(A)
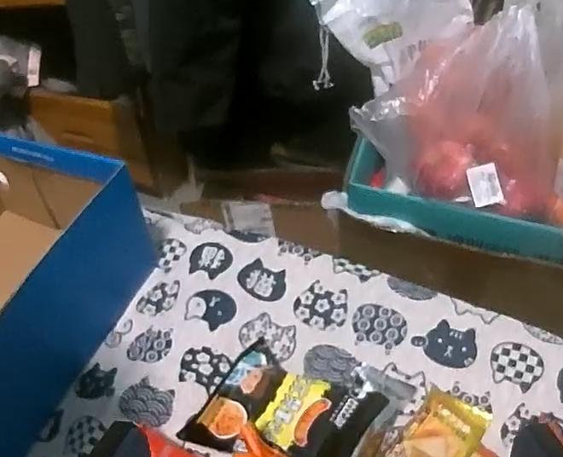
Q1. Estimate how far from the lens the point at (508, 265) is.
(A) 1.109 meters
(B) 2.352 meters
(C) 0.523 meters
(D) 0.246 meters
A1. (C) 0.523 meters

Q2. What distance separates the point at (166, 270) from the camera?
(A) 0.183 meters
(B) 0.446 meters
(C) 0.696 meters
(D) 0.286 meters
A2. (B) 0.446 meters

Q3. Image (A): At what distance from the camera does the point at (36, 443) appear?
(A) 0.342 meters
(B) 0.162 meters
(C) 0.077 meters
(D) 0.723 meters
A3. (A) 0.342 meters

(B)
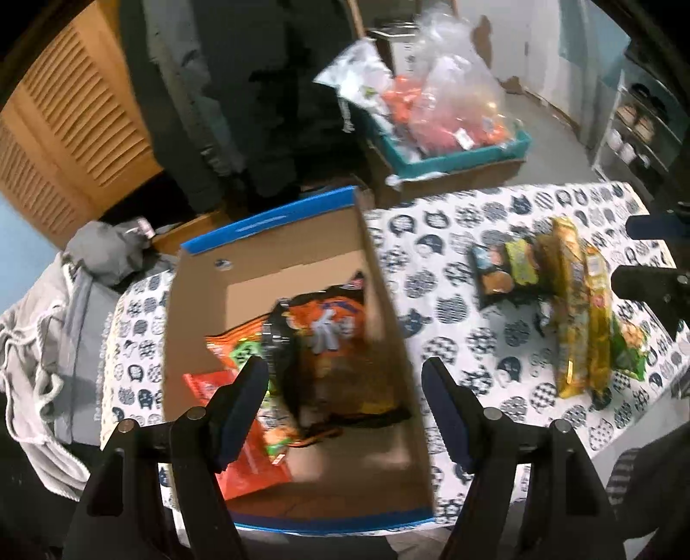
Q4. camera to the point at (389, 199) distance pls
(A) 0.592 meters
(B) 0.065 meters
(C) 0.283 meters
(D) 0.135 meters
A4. (A) 0.592 meters

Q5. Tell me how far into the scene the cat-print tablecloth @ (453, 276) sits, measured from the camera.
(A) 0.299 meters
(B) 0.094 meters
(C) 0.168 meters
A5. (A) 0.299 meters

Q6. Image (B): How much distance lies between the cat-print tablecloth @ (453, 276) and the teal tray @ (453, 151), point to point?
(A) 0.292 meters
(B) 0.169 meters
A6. (A) 0.292 meters

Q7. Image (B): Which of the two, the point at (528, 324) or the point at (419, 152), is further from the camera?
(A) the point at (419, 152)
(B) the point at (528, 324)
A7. (A) the point at (419, 152)

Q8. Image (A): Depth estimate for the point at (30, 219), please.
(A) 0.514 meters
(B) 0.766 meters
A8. (A) 0.514 meters

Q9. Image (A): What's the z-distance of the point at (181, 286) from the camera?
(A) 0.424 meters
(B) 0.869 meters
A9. (A) 0.424 meters

